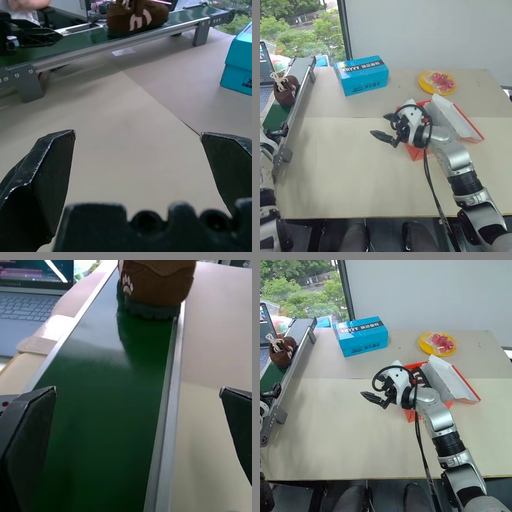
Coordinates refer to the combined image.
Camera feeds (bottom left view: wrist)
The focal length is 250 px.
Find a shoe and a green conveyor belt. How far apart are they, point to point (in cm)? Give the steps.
Shoe: at (158, 270), depth ≈ 18.5 cm
Green conveyor belt: at (106, 389), depth ≈ 15.1 cm
Offset across the image ≈ 9.6 cm
Depth offset = 18.5 − 15.1 = 3.4 cm
Straight-line distance = √(offset across the image² + depth offset²) = √(9.6² + 3.4²) = 10.2 cm
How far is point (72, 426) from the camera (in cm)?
13.0
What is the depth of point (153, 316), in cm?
21.0
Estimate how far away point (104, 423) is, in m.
0.13
